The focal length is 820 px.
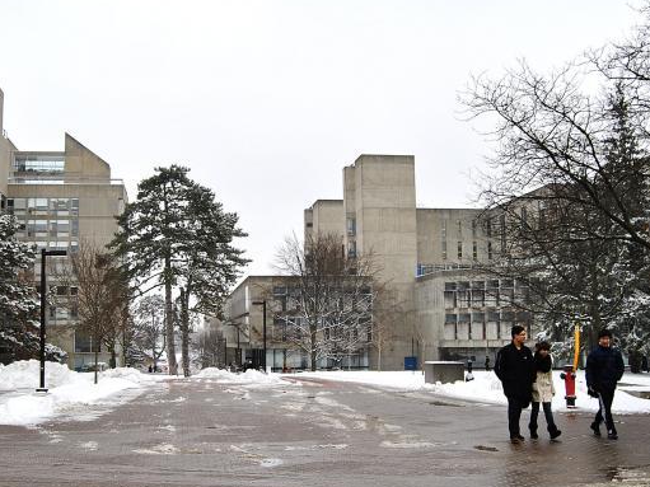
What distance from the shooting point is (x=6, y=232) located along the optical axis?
155ft

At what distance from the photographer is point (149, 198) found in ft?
175

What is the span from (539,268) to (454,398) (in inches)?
606

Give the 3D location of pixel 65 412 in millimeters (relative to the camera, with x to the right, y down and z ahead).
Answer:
(-5893, 3843, 18269)

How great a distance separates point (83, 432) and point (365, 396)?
12977 mm

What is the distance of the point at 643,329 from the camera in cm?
4103

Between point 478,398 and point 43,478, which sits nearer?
point 43,478

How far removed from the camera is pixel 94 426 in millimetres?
15366

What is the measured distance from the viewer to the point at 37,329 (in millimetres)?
52666

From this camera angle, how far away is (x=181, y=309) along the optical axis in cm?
5527

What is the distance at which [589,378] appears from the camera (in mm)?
14485

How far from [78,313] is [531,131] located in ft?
141

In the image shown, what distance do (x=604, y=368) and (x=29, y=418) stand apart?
36.4ft

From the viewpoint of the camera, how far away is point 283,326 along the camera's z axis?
256 ft

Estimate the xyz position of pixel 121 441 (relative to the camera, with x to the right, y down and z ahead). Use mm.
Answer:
(-3283, 3202, 13016)

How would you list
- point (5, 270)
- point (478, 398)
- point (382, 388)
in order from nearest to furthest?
point (478, 398), point (382, 388), point (5, 270)

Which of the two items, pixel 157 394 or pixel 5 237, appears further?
pixel 5 237

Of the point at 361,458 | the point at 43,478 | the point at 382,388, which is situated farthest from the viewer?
the point at 382,388

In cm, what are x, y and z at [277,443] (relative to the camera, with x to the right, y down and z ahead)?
(-76, 321, 1309)

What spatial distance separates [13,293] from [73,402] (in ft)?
93.4

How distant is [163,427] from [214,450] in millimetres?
3506

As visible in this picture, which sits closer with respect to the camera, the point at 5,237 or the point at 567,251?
the point at 567,251

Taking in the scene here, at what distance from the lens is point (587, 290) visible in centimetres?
3814
